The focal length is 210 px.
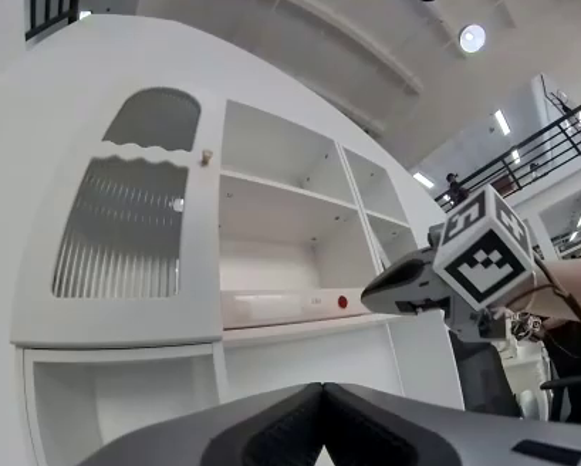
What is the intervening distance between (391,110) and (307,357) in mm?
5277

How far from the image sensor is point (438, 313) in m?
0.571

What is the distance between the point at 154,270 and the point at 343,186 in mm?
556

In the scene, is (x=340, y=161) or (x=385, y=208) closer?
(x=340, y=161)

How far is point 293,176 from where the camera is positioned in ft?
2.834

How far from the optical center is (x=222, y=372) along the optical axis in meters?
0.249

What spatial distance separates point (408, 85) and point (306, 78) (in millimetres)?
2066

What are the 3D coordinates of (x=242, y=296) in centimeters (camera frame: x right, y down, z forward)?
(-7.5, 9.4, 31.8)

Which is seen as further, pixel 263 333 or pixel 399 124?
pixel 399 124

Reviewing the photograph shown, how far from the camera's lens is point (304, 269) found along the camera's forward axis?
690 mm

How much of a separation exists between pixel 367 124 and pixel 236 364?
5.251 metres

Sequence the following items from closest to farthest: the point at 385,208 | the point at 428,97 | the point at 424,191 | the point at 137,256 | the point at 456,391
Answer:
the point at 137,256
the point at 456,391
the point at 385,208
the point at 424,191
the point at 428,97

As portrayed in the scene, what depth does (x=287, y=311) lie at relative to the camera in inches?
13.18

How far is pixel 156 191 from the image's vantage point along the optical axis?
0.340 metres

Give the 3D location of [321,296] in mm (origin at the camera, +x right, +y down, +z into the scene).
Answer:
(56, 116, 378)

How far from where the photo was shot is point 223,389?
236mm

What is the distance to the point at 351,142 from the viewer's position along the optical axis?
1.418 metres

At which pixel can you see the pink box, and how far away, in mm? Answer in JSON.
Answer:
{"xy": [284, 306], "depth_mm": 337}
